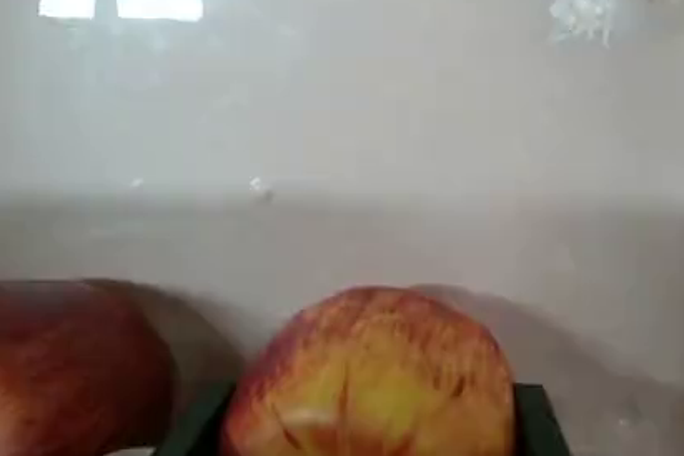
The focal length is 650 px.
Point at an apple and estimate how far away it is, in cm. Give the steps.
Position in the image: (366, 435)
Edge pixels: (222, 438), (513, 438)
Apparent size = 513 − 222 = 291 px
Actual size ≈ 5.5 cm
Depth = focal length × actual size ÷ apparent size = 650 × 5.5 ÷ 291 = 12.3 cm
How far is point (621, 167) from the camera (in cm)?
16.9
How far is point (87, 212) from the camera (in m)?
0.178
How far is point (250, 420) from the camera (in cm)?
12.1
